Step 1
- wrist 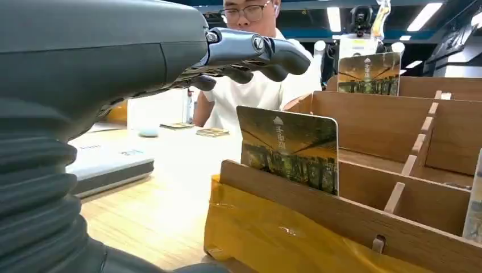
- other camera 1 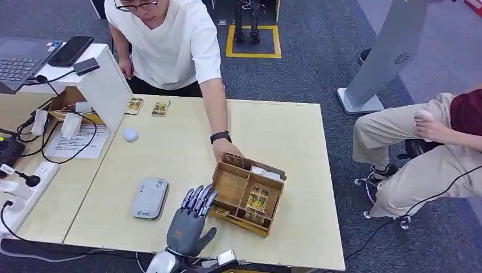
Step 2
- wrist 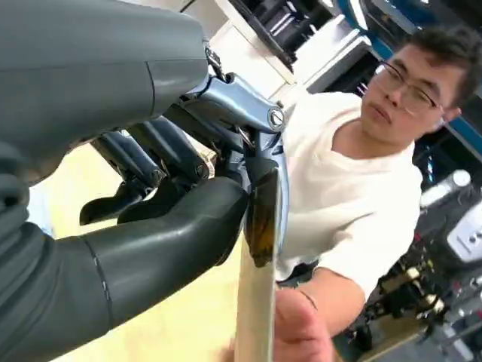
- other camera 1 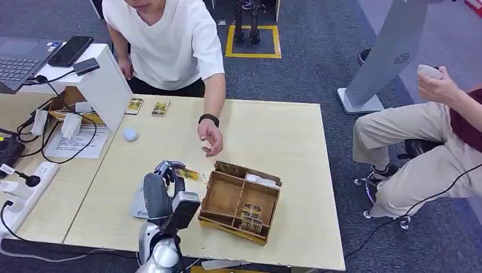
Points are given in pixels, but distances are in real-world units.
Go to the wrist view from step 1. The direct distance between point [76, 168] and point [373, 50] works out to 1996 millimeters.
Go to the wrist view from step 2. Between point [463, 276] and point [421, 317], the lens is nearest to point [463, 276].
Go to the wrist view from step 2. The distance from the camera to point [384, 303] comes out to 1954 millimeters.
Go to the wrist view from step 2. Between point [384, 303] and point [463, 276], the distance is 490 millimeters.
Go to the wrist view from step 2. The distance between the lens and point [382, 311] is 1966 millimeters.
